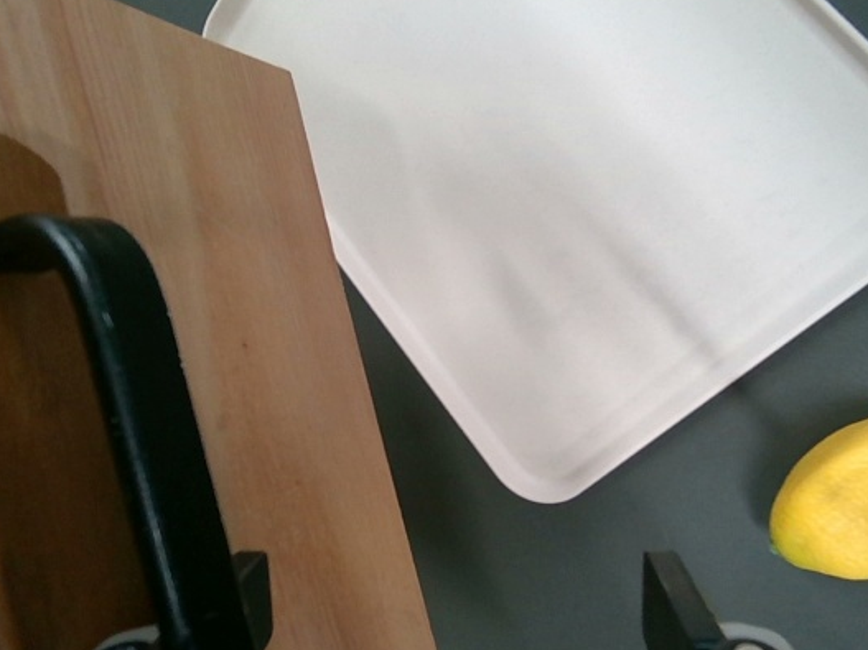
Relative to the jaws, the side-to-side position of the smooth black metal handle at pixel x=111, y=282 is 5.4 cm left.
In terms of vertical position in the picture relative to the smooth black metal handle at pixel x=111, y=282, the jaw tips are further down.
